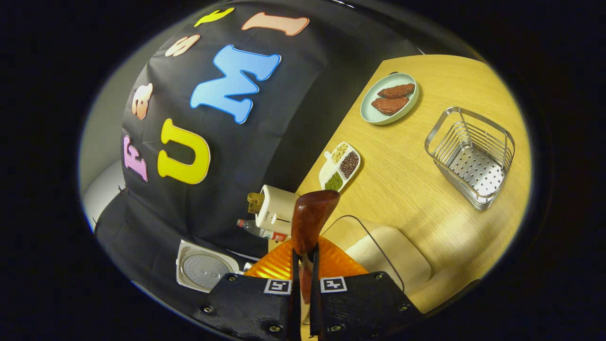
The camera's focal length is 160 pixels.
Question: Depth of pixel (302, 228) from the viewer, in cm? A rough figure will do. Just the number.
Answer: 9

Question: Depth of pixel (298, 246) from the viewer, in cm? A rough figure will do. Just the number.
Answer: 10

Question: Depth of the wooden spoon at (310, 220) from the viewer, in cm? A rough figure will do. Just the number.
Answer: 9

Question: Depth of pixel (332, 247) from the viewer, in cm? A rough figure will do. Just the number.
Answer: 11

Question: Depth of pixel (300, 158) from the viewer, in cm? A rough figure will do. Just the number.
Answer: 61

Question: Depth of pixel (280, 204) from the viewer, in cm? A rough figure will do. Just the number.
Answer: 44

